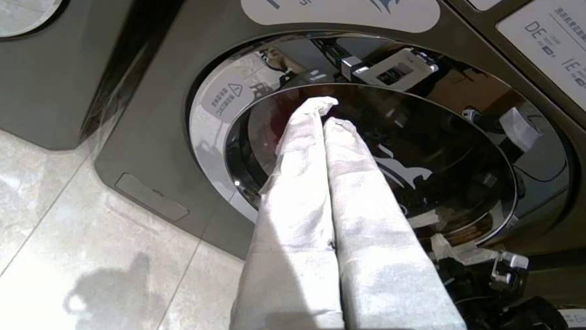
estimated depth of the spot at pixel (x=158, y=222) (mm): 1049
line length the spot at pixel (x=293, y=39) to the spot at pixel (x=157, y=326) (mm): 792
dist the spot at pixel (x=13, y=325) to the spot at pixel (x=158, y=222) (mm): 354
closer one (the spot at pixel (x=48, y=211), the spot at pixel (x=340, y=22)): spot at pixel (x=340, y=22)
